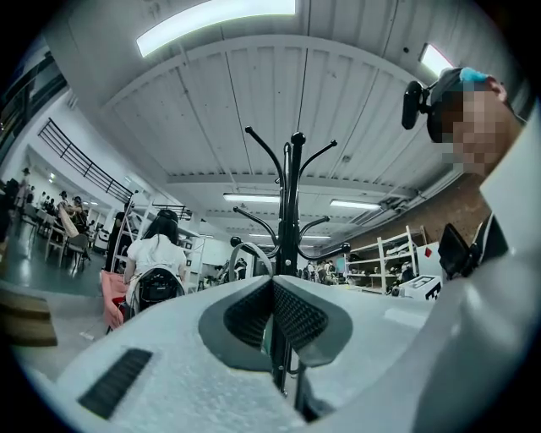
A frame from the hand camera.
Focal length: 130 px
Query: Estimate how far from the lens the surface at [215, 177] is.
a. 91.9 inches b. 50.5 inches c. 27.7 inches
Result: a. 91.9 inches
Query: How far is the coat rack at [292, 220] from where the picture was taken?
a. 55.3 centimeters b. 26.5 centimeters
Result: b. 26.5 centimeters
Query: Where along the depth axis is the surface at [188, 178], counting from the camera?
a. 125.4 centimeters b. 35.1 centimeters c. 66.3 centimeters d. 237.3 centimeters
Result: d. 237.3 centimeters
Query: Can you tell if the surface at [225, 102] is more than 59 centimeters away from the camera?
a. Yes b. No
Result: a. Yes
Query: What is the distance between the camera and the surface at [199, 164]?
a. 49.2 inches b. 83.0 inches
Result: b. 83.0 inches
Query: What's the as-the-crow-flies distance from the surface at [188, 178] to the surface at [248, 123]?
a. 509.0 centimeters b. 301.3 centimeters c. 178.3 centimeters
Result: c. 178.3 centimeters
